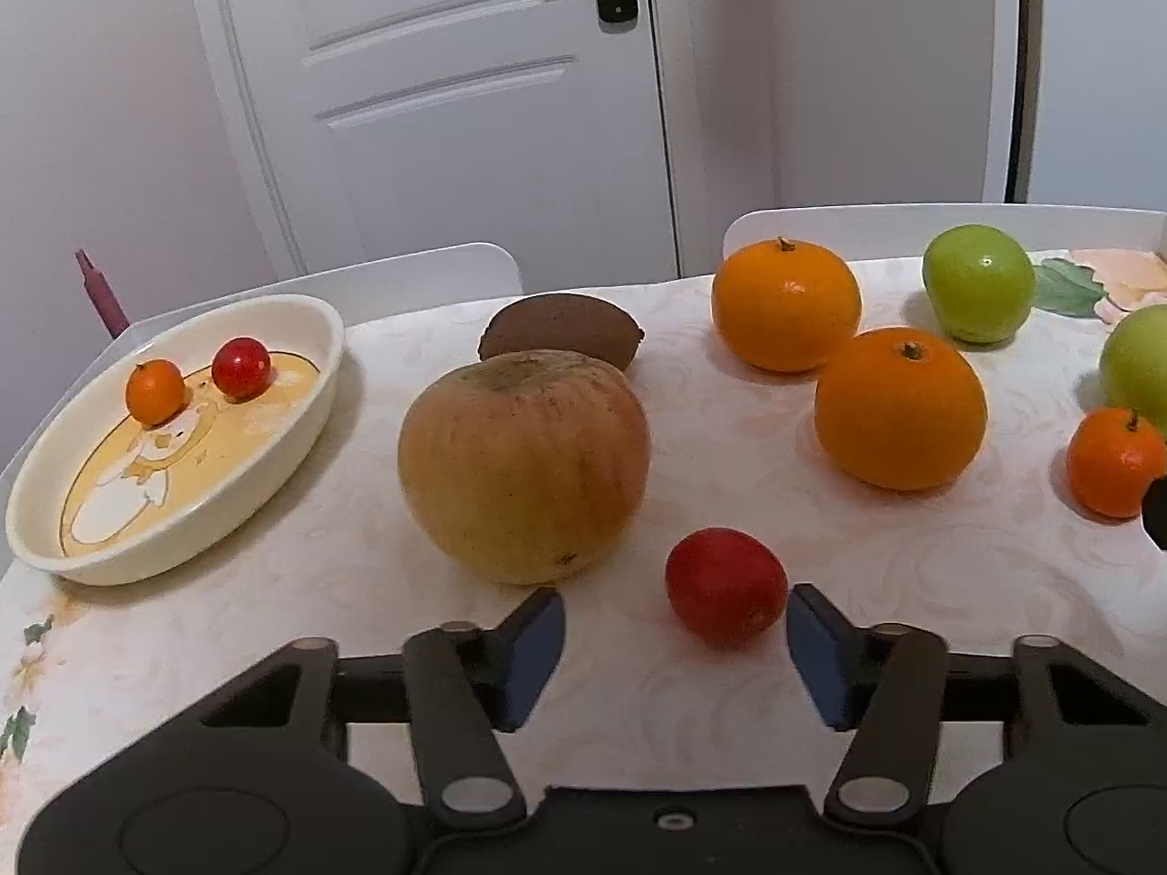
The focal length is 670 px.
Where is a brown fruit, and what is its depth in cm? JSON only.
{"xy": [577, 322], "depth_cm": 25.6}
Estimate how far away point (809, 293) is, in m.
0.245
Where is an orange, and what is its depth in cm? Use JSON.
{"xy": [898, 396], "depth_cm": 19.3}
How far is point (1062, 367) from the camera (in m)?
0.260
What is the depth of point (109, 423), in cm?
27.3
